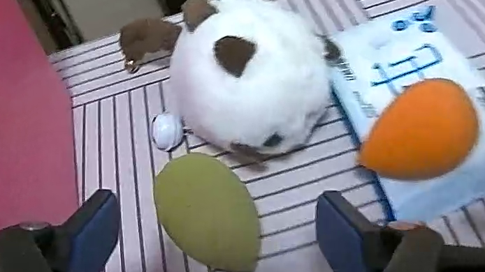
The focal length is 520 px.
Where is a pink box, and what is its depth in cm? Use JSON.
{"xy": [12, 96], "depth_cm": 22.6}
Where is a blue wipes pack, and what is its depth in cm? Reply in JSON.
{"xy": [467, 191], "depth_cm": 20.8}
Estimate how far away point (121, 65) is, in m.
0.344
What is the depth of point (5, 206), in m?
0.178
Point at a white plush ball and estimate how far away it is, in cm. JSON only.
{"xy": [249, 86], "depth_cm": 22.1}
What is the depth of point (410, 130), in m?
0.197
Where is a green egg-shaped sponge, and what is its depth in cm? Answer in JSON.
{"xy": [205, 222], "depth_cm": 20.8}
